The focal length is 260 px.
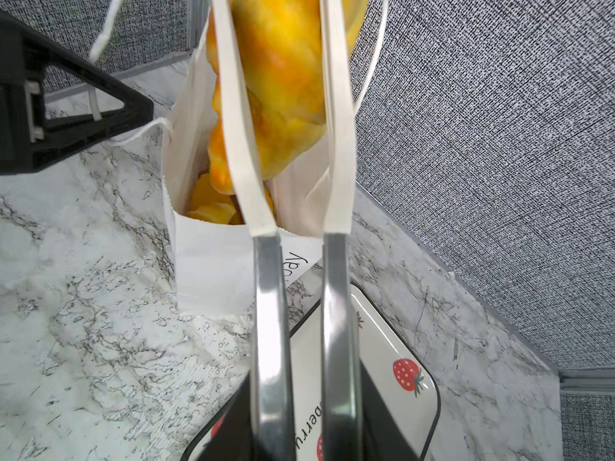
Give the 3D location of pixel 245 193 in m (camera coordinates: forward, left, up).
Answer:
(0.071, 0.017, 0.010)

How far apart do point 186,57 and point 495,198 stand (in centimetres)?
73.0

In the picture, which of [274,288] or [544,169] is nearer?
[274,288]

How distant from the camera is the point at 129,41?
47.2cm

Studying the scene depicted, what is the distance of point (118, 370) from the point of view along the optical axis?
0.317 meters

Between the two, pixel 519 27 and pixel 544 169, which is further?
pixel 544 169

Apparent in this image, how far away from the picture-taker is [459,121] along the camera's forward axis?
460 mm

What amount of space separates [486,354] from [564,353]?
0.798ft

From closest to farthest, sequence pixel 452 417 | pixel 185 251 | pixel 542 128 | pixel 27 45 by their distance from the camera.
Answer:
pixel 27 45, pixel 185 251, pixel 542 128, pixel 452 417

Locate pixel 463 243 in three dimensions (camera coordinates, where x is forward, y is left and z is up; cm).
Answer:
(59.9, -36.4, -2.7)

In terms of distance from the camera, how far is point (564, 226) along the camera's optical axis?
0.471m

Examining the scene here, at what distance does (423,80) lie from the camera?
451 mm

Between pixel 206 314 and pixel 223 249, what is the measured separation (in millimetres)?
223

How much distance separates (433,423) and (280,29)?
21.35 inches

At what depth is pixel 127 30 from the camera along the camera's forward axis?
45.7 centimetres

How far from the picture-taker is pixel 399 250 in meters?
0.585

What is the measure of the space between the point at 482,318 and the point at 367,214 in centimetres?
35.1

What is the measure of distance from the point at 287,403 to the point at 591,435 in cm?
88.2

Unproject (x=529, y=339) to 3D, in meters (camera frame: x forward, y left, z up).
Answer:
(0.656, -0.562, -0.259)

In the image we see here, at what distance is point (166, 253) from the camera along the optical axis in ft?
1.279

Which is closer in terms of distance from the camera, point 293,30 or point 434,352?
point 293,30

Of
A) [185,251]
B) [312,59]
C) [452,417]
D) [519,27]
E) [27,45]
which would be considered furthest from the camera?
[452,417]

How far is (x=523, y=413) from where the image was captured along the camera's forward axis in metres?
0.533
